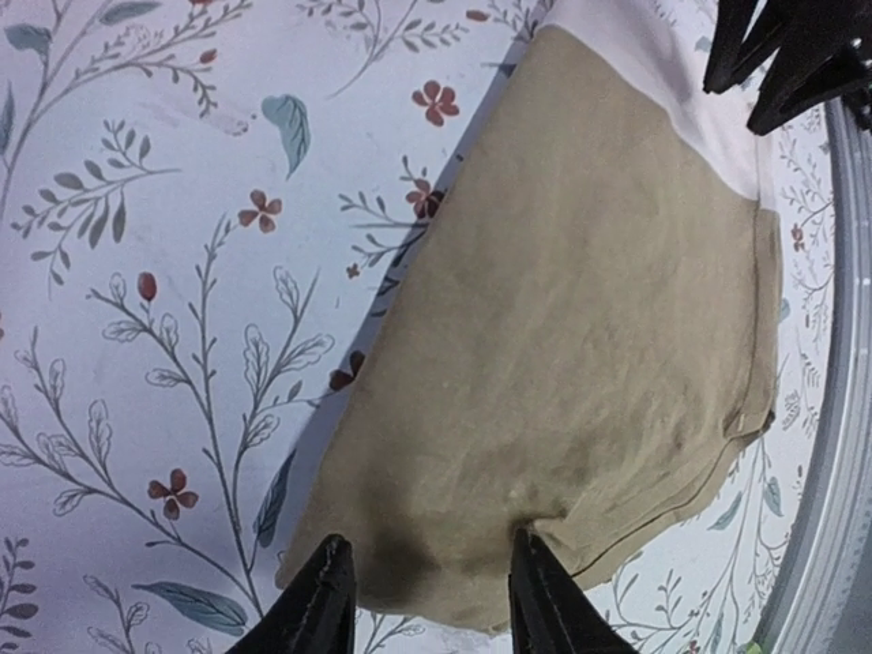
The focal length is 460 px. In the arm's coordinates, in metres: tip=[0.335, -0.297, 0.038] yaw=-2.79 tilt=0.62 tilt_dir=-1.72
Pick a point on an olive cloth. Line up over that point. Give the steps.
Olive cloth: pixel (572, 300)
Going straight down, the gripper lands at: (399, 514)
Gap right in the picture ≈ 0.058 m
Gap up in the picture ≈ 0.062 m
Picture right, in the arm's axes = (cos(yaw), sin(yaw)) = (cos(-2.79), sin(-2.79)) = (-0.939, -0.344)
Picture up, in the arm's axes = (-sin(yaw), cos(yaw)) = (0.344, -0.939)
Move = gap right × picture right + gap up × picture up = 0.058 × (-0.939, -0.344) + 0.062 × (0.344, -0.939) = (-0.033, -0.078) m
New position = tip + move = (0.335, -0.297) + (-0.033, -0.078) = (0.302, -0.375) m
Distance to move = √((-0.033)² + (-0.078)²) = 0.085 m
Already lined up (within 0.02 m)? 0.085 ≥ 0.02, so no
